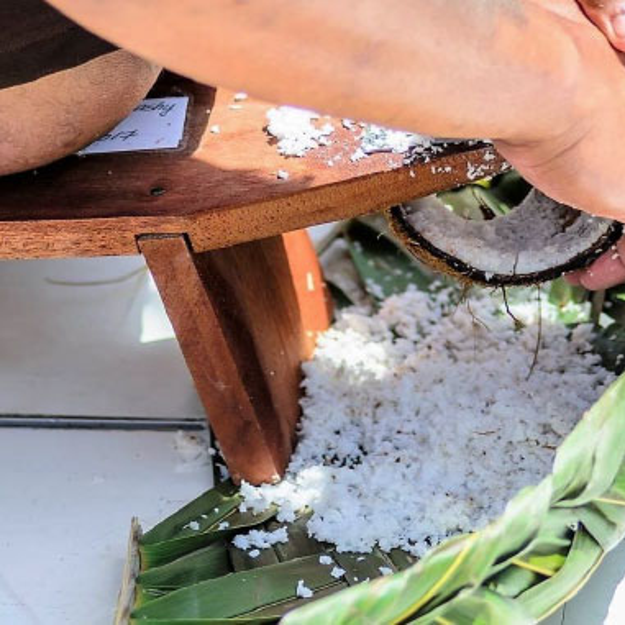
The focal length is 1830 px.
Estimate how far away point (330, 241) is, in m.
1.102
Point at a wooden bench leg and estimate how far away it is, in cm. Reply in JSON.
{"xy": [243, 338], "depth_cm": 91.2}
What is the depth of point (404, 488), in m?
0.934
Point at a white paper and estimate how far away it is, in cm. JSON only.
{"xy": [145, 128], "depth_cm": 91.5}
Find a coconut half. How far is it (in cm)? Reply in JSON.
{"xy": [504, 240], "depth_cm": 96.9}
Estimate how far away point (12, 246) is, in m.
0.853
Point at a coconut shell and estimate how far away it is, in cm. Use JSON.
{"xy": [484, 276], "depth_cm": 95.2}
